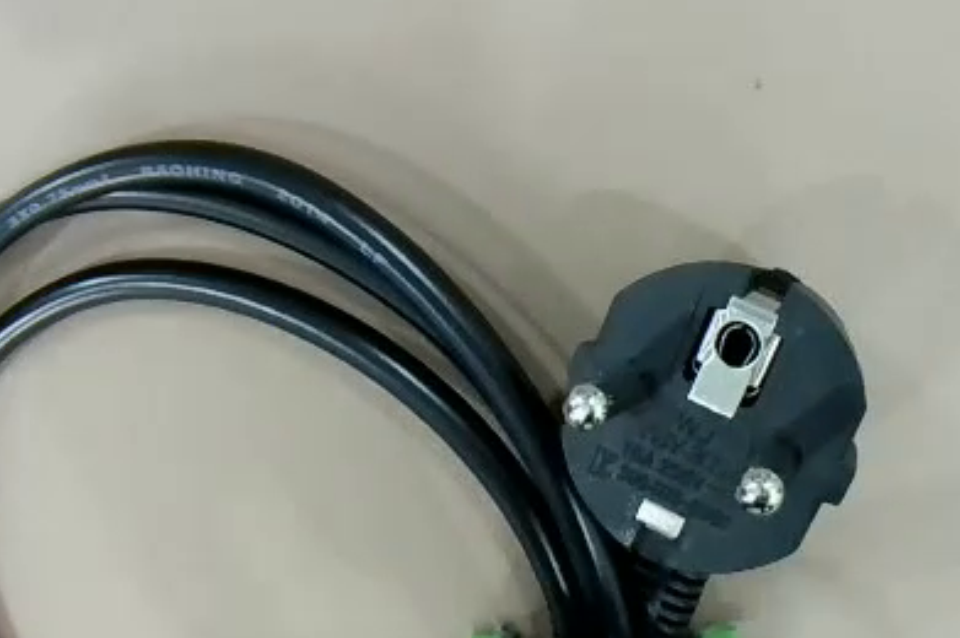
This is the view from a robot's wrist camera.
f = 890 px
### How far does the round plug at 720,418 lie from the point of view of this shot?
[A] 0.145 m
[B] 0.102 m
[B]

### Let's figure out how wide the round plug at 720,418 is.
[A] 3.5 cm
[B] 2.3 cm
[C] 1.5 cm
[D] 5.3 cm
[A]

